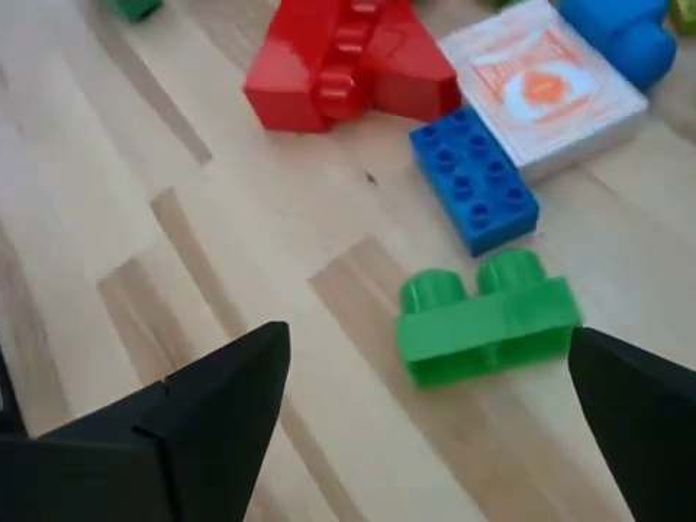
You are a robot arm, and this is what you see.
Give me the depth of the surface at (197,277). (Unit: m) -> 0.239 meters
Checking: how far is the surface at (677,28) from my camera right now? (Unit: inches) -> 9.0 inches
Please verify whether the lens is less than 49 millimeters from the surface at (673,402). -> nope
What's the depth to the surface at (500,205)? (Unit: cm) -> 19.4 centimeters
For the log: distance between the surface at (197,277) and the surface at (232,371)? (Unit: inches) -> 6.6 inches
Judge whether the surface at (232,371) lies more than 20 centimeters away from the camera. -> nope
